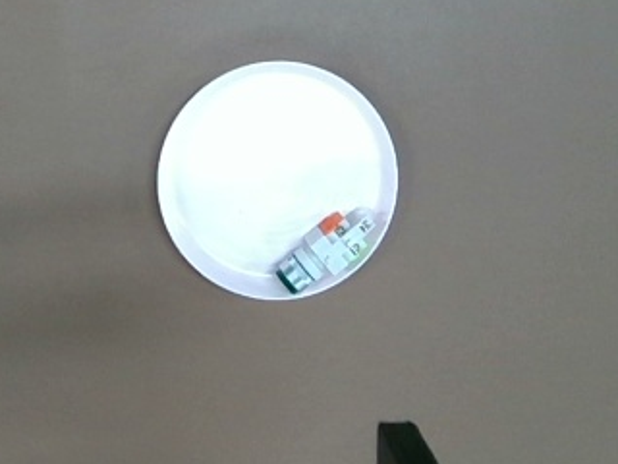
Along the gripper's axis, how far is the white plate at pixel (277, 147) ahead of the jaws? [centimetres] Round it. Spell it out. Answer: forty-three centimetres
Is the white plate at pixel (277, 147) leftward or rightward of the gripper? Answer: right
